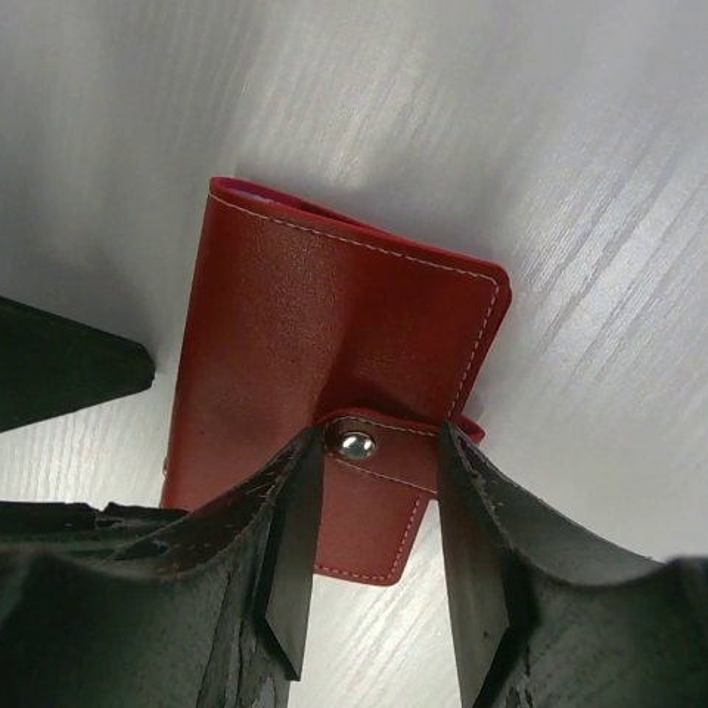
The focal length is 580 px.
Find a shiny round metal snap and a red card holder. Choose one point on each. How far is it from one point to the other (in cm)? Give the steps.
Shiny round metal snap: pixel (357, 446), depth: about 14.7 cm
Red card holder: pixel (344, 325), depth: about 13.9 cm
Offset across the image: about 3.0 cm
Depth offset = 14.7 - 13.9 = 0.8 cm
Straight-line distance = sqrt(offset across the image^2 + depth offset^2) = sqrt(3.0^2 + 0.8^2) = 3.1 cm
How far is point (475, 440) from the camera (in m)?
0.154
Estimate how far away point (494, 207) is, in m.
0.139
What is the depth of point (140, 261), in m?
0.157
